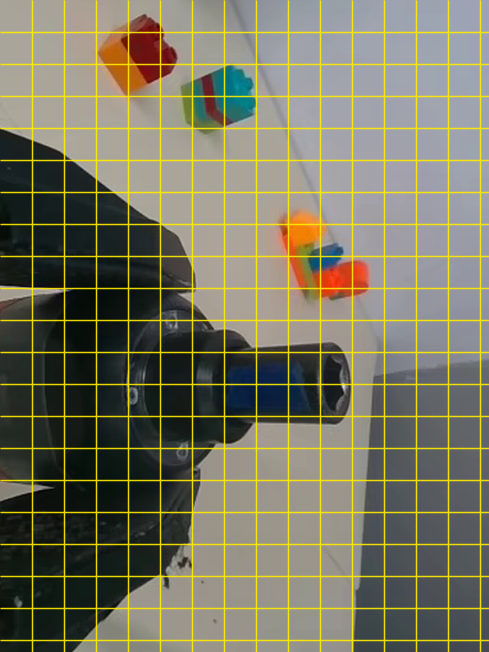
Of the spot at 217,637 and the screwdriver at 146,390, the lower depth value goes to the screwdriver at 146,390.
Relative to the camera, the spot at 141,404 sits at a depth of eight centimetres.
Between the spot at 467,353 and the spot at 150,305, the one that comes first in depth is the spot at 150,305.
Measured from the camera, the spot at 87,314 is eight centimetres away.
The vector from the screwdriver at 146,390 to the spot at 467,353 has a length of eighty-seven centimetres.
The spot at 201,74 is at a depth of fifty centimetres.
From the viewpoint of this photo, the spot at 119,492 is eight centimetres away.
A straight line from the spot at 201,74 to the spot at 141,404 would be forty-nine centimetres long.
